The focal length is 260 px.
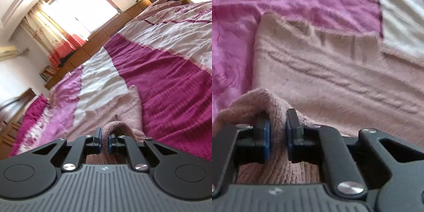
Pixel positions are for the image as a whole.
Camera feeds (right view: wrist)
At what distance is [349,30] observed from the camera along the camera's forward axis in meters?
0.414

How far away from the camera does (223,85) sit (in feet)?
0.785

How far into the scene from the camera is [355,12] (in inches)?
18.21

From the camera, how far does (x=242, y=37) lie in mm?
294

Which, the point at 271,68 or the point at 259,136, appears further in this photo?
the point at 271,68

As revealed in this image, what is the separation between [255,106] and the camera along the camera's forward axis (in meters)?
0.136

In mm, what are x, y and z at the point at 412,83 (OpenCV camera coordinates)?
(135, -26, 347)

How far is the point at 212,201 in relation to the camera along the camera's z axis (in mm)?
57

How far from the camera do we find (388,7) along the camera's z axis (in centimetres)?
52.9

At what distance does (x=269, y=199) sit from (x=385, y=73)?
304mm

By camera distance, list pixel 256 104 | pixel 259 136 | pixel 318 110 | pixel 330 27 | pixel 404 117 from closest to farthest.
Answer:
pixel 259 136 < pixel 256 104 < pixel 318 110 < pixel 404 117 < pixel 330 27

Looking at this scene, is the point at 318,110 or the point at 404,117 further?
the point at 404,117

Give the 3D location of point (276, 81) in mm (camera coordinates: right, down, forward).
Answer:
(-42, -26, 261)

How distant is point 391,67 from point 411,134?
13.1cm

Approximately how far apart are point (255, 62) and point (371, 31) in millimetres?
257

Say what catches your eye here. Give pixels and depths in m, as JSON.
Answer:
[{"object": "dusty-pink knitted sweater", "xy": [375, 81], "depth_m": 0.325}]

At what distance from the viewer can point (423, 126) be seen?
30.1 cm

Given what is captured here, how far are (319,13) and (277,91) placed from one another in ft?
0.705
